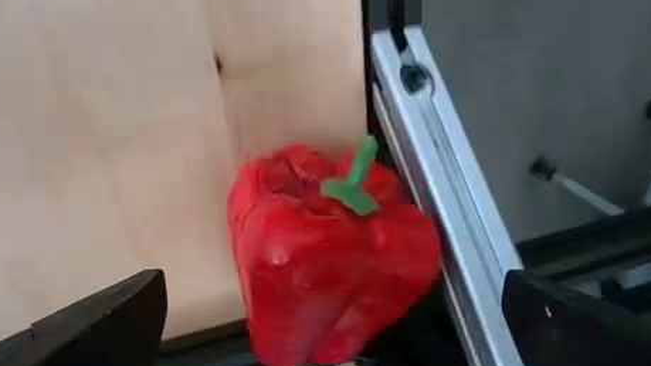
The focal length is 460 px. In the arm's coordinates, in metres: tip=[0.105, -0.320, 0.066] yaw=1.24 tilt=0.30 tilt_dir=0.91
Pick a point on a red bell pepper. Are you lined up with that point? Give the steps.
Red bell pepper: at (324, 258)
Going straight down, the gripper lands at: (298, 227)
Gap right in the picture ~ 0.007 m
Gap up in the picture ~ -0.009 m
Picture right, in the arm's axes = (cos(yaw), sin(yaw)) = (cos(1.24), sin(1.24)) = (0.325, 0.946)
Picture up, in the arm's axes = (-sin(yaw), cos(yaw)) = (-0.946, 0.325)
Move = gap right * picture right + gap up * picture up = 0.007 * (0.325, 0.946) + (-0.009) * (-0.946, 0.325) = (0.011, 0.004) m
Target = tip + move = (0.105, -0.320) + (0.011, 0.004) = (0.116, -0.316) m
Length of the move = sqrt(0.011**2 + 0.004**2) = 0.012 m
Lined up (within 0.02 m)? 0.012 < 0.02, so yes
